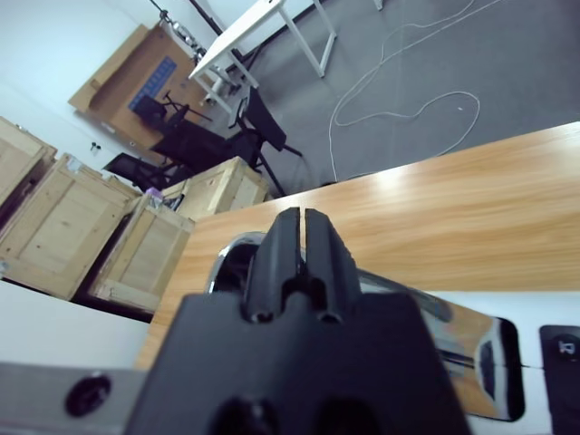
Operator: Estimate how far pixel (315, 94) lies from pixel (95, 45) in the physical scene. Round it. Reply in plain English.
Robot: From pixel (95, 45) to pixel (315, 94) it is 3.0 metres.
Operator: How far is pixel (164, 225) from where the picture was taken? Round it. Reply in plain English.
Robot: From the viewpoint of this photo, pixel (164, 225) is 1.1 metres away.
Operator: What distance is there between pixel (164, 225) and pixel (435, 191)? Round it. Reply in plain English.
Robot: Pixel (435, 191) lies at a distance from pixel (164, 225) of about 1.0 metres.
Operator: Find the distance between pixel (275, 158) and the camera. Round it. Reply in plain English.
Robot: From where the picture was taken, pixel (275, 158) is about 2.5 metres away.
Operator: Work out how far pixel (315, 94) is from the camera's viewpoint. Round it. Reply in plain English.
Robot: The depth of pixel (315, 94) is 2.7 metres.
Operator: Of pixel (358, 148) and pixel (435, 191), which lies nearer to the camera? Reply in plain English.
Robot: Between pixel (358, 148) and pixel (435, 191), the one more in the foreground is pixel (435, 191).
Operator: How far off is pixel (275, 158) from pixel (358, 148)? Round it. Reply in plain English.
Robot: The direct distance between pixel (358, 148) and pixel (275, 158) works out to 0.9 metres.
